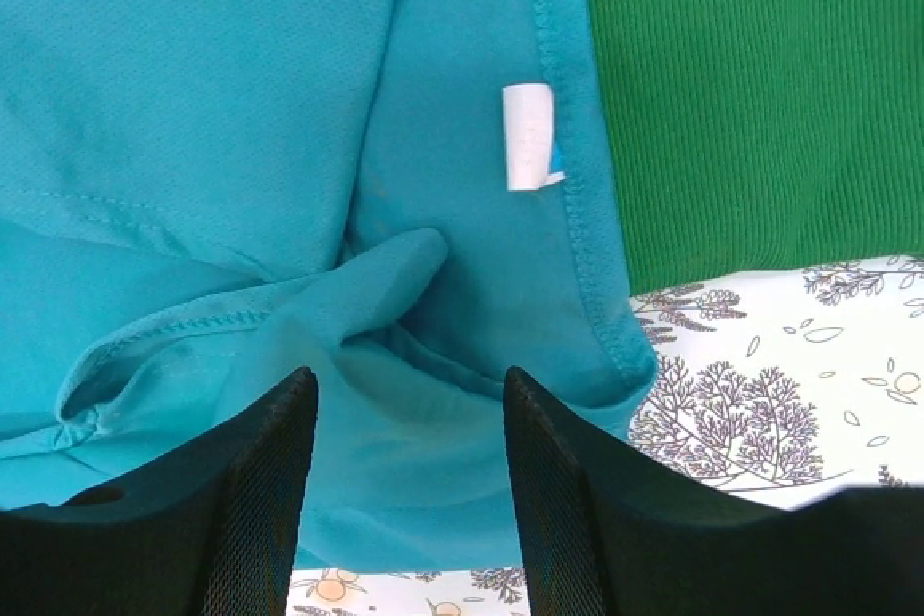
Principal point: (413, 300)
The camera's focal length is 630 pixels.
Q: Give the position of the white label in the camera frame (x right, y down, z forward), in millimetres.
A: (31, -44, 167)
